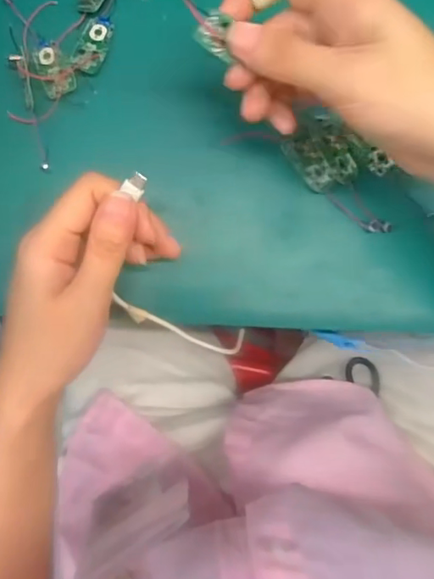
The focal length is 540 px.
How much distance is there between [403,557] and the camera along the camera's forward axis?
257 millimetres

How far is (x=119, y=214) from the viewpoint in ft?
0.81

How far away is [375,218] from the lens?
32.5cm

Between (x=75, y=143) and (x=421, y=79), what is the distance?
188 millimetres

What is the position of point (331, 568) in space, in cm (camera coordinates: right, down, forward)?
(4.8, 12.0, 25.8)

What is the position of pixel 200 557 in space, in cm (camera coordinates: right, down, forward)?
(-0.9, 13.0, 28.2)

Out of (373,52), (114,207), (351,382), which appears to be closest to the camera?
(373,52)

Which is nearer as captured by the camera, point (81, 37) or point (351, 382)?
point (81, 37)

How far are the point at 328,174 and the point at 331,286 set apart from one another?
66 mm

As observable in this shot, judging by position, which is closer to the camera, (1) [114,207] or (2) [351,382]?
(1) [114,207]

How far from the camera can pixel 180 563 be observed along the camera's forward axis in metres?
0.28

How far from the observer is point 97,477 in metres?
0.48

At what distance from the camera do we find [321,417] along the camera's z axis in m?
0.46

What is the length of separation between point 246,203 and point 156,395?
0.26 m

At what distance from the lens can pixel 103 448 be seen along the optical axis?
0.48 m

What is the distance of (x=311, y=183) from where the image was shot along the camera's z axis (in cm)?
31.9

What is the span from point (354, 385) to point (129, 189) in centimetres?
33.2

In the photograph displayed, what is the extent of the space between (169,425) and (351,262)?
25.3cm

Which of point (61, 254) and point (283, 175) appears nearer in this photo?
point (61, 254)

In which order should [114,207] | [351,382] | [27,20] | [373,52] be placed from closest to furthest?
1. [373,52]
2. [114,207]
3. [27,20]
4. [351,382]

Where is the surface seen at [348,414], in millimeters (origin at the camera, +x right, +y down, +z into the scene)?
(105, 100, 470)

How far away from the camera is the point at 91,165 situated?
31.2 centimetres

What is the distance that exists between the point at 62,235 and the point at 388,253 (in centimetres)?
19.1
